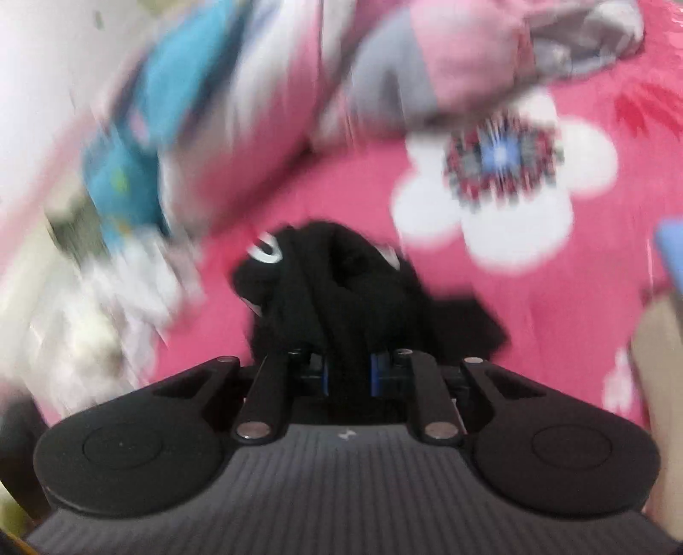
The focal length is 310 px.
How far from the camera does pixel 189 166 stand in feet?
1.40

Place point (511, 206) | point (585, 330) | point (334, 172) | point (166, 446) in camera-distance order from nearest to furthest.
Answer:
1. point (166, 446)
2. point (585, 330)
3. point (511, 206)
4. point (334, 172)

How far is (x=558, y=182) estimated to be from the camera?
0.22 meters

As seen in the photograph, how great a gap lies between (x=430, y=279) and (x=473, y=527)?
239mm

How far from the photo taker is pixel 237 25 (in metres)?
0.34

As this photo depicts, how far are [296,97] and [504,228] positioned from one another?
323mm

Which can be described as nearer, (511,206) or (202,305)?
(511,206)

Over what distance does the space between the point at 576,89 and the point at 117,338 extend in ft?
2.72

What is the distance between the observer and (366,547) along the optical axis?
3.1cm

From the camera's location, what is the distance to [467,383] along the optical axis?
7.9cm

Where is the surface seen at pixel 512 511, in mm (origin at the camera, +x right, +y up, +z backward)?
(26, -36, -34)

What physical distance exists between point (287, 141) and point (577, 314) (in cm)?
43.4

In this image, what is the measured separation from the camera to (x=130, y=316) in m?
0.51

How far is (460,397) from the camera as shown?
7.7 cm

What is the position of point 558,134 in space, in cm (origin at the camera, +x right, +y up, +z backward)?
(21.0, 13.6, -23.7)

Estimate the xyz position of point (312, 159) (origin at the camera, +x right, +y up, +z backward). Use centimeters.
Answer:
(-4.8, 18.7, -50.1)

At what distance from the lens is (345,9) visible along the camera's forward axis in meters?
0.30

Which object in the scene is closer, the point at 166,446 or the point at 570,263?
the point at 166,446

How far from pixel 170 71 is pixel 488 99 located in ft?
1.48

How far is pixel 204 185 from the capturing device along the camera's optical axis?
0.46 meters

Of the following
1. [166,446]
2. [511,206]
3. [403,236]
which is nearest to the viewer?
[166,446]

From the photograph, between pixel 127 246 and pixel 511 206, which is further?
pixel 127 246

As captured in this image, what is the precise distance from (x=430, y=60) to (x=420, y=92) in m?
0.04
